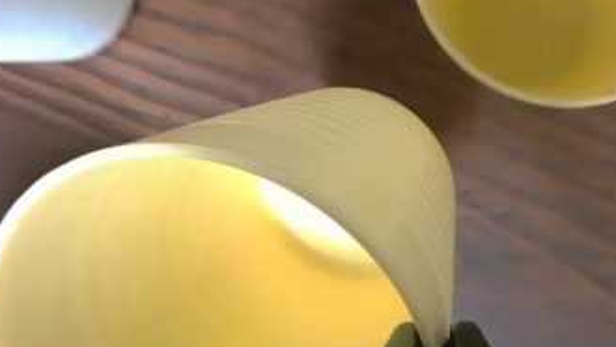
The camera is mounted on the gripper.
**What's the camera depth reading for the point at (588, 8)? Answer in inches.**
8.2 in

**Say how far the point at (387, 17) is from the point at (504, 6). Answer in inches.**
1.8 in

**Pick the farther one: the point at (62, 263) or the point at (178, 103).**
the point at (178, 103)

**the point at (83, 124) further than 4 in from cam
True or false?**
true

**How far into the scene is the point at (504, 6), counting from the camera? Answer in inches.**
8.6 in

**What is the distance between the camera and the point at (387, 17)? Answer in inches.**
9.1 in

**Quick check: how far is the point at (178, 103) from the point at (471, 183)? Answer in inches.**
4.7 in

